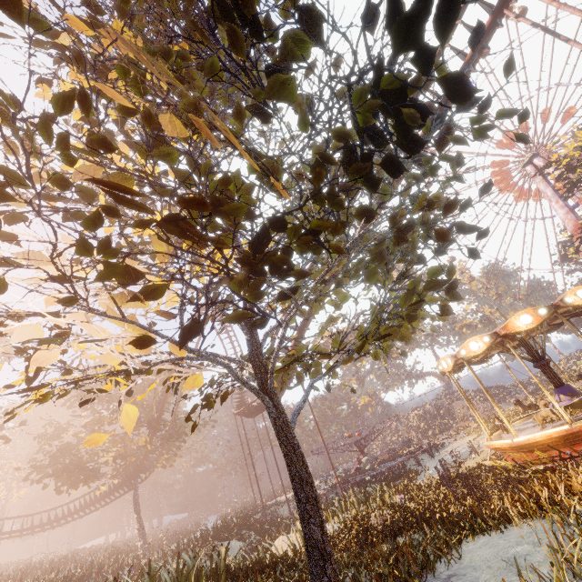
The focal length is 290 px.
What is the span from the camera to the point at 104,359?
204cm

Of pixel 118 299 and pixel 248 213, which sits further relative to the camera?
pixel 248 213

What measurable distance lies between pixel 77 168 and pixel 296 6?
1.67m

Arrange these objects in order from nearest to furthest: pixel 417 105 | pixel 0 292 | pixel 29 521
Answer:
pixel 0 292, pixel 417 105, pixel 29 521

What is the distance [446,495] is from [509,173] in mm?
51271

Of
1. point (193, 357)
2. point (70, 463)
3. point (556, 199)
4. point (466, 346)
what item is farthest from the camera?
point (556, 199)

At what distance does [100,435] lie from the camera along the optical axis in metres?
2.36

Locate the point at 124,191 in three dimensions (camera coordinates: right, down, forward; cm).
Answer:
(-59, -35, 103)

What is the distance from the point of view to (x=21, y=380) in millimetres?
2932

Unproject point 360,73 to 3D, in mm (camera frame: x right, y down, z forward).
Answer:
(374, -1170, 1563)

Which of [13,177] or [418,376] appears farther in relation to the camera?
[418,376]

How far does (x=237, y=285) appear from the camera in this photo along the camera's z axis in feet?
6.28

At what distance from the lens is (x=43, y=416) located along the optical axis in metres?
54.9

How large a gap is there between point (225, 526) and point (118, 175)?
2953 cm

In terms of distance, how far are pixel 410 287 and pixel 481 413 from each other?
54506 millimetres

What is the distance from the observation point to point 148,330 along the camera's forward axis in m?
1.78

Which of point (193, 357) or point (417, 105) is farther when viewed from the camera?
point (193, 357)

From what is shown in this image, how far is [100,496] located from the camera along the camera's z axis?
3238 cm

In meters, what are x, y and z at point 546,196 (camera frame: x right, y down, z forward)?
(34.73, -12.82, 39.62)

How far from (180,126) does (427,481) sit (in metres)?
20.5

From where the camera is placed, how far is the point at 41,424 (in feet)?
174

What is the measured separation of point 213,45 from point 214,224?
10.8ft

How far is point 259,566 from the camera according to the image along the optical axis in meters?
7.58
